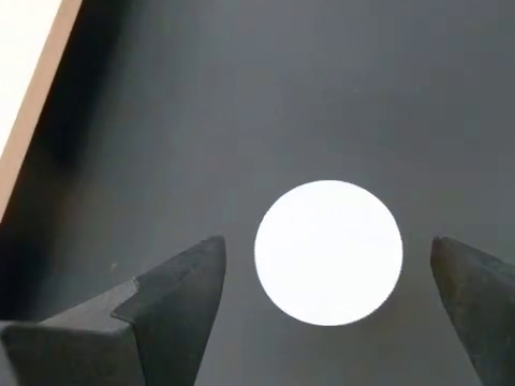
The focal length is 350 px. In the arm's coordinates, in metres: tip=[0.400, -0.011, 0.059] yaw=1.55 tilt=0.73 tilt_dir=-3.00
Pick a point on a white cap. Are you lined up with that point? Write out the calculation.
White cap: pixel (327, 252)
Spot straight below the gripper: (326, 257)
Error right in the image: about 0.000 m
Error up in the image: about 0.001 m
Image right, in the arm's axes = (cos(yaw), sin(yaw)) = (cos(1.55), sin(1.55)) = (0.021, 1.000)
Image up, in the arm's axes = (-sin(yaw), cos(yaw)) = (-1.000, 0.021)
Move = error right * image right + error up * image up = 0.000 * (0.021, 1.000) + 0.001 * (-1.000, 0.021) = (-0.001, 0.000) m
Target = tip + move = (0.400, -0.011) + (-0.001, 0.000) = (0.399, -0.011) m
Distance to move = sqrt((-0.001)^2 + 0.000^2) = 0.001 m
Lined up (within 0.02 m)? 0.001 < 0.02, so yes
